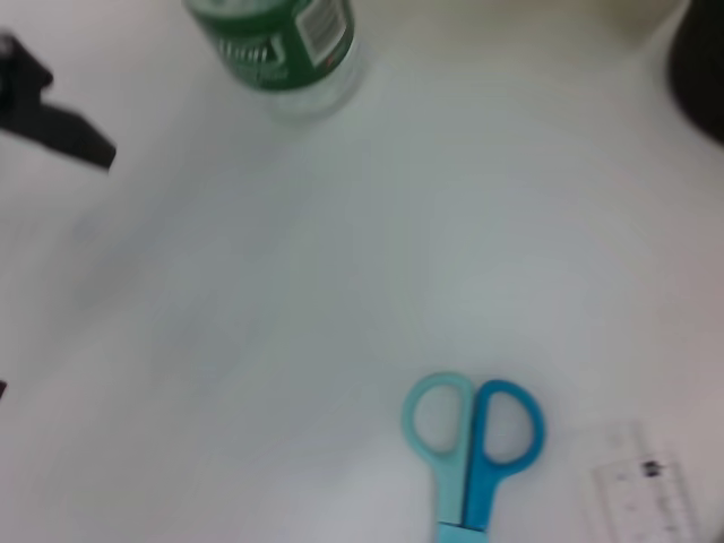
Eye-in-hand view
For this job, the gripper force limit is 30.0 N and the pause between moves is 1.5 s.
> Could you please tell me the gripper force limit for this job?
The gripper force limit is 30.0 N.
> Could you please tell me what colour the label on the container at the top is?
The label is green with white markings.
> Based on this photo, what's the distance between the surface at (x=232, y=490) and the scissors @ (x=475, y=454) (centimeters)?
Close to 9.5 cm.
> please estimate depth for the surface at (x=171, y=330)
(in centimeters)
29.1 cm, roughly.
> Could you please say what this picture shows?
The picture shows a pale work surface with a pair of scissors near the bottom, a clear container with a printed label at the top, and a few other objects around the edges.
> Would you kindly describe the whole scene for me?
A mostly empty, whitish surface is seen from above, with blue and teal scissors at the bottom and a clear, green-labelled container at the top. A see-through item with dark markings lies in the lower right corner, and a dark rounded object is partly visible at the upper right. Black parts, probably from the gripper, reach in from the left edge, and the image is slightly blurry.
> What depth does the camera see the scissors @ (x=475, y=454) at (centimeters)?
Somewhere near 25.4 cm.
